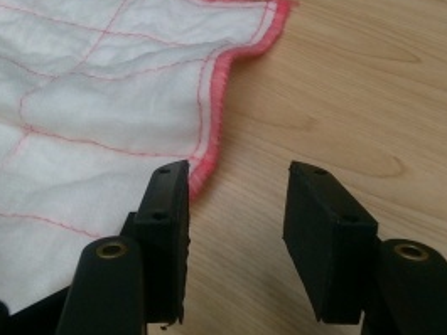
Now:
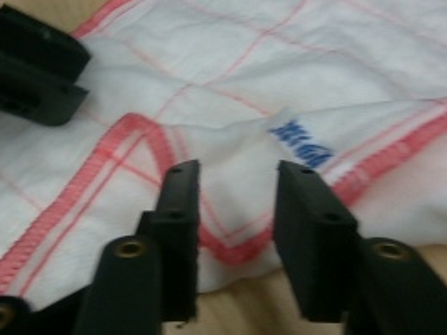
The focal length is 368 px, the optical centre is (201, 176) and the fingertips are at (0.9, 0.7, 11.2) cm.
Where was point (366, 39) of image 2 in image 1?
[12, 34]
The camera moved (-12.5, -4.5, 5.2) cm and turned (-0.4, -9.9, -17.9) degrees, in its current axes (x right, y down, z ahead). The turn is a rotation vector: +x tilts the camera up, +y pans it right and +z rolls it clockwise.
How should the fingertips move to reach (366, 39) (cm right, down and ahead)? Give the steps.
Match in image 1: (12, 34)
Lens distortion: small
Without the rotation = (12, 34) rotated by (0.4, 9.9, 17.9) degrees = (134, 1)
Disparity in x = 134 - 366 = -232 px
Pixels from centre = 134 - 201 = -67 px
Depth = (focal length · move right - pixels from centre · move ahead) / disparity = (368 · (-12.5) - (-67) · 5.2) / (-232) = (-4600 - (-348.4)) / (-232) = -4251.6 / (-232) = 18.3 cm
Right of the camera = (x - centre x) · depth / focal length = (366 - 201) · 18.3 / 368 = 8.2 cm
Down from the camera = (y - centre y) · depth / focal length = (39 - 176) · 18.3 / 368 = -6.8 cm
Offset = (right, down, depth) - fingertips = (8.2, -6.8, 18.3) - (0.9, 0.7, 11.2) = (7.3, -7.5, 7.1) cm
Between the fingers? no
